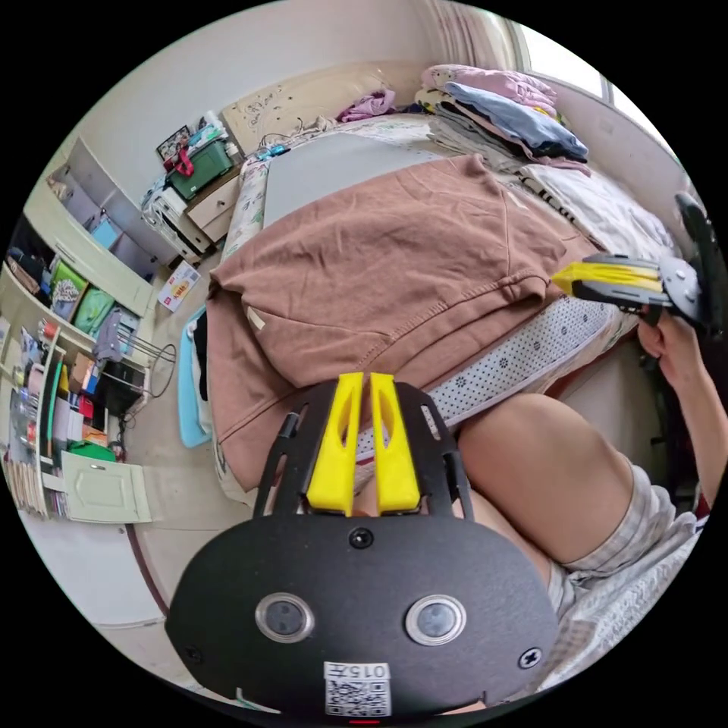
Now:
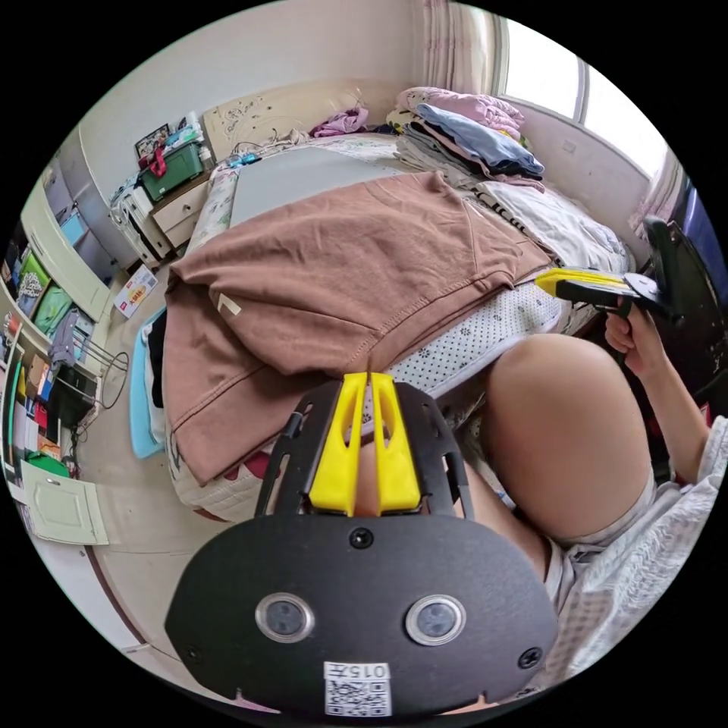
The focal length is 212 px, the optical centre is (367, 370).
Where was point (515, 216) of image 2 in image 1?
[563, 205]
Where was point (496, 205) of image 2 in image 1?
[543, 191]
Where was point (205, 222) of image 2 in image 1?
[239, 220]
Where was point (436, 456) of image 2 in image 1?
on the gripper
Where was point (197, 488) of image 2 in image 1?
[241, 492]
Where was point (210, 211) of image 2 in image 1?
[243, 208]
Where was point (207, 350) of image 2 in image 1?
[247, 364]
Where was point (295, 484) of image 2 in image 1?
on the gripper
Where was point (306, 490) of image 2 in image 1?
on the gripper
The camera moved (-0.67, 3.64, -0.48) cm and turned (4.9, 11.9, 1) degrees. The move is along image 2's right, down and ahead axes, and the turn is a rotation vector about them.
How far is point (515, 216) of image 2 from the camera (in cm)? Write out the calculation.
Same point in image 1: (563, 205)
Lens distortion: too large to triangulate
Depth by eye ~ 33.3 cm
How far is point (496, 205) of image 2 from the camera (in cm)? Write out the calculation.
Same point in image 1: (543, 191)
Lens distortion: too large to triangulate
Depth by eye ~ 35.7 cm
